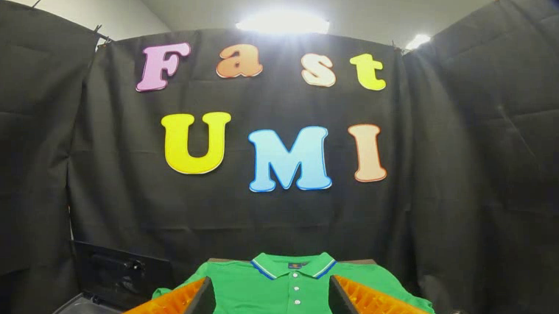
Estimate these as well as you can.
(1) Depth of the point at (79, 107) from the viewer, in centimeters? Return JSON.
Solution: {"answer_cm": 91.8}
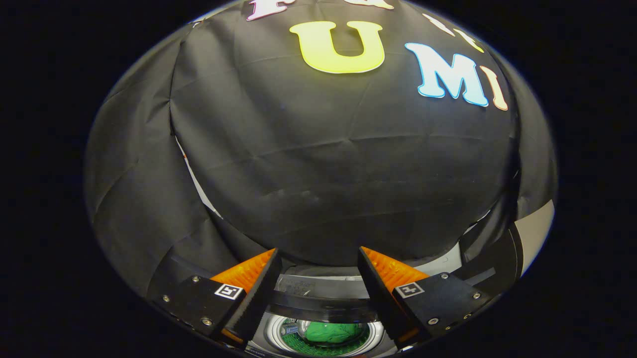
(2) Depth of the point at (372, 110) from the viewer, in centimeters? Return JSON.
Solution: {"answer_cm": 48.3}
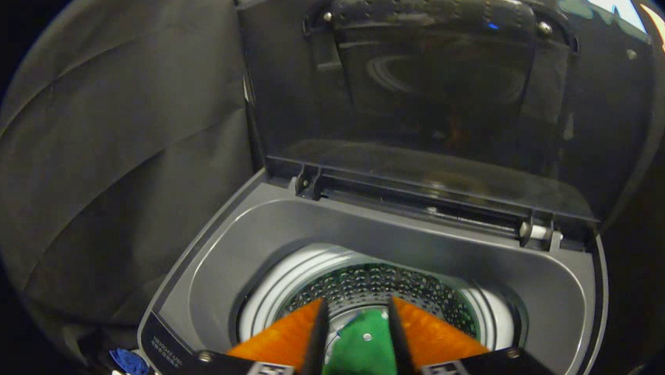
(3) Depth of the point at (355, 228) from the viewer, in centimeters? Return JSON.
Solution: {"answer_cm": 25.8}
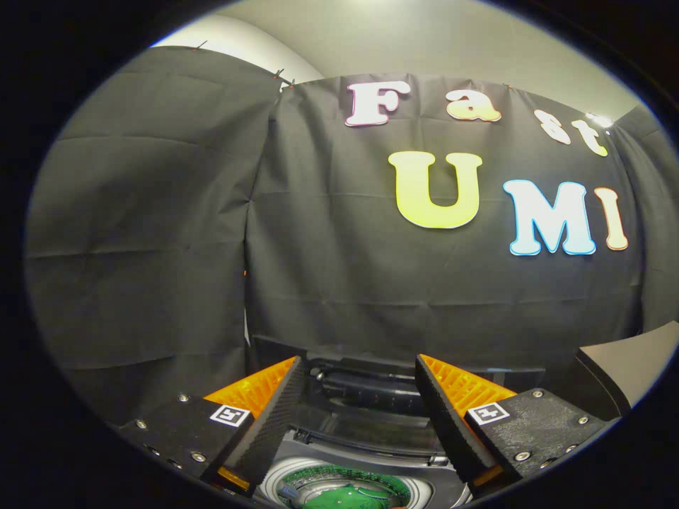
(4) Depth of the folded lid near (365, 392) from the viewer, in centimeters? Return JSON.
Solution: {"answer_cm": 21.2}
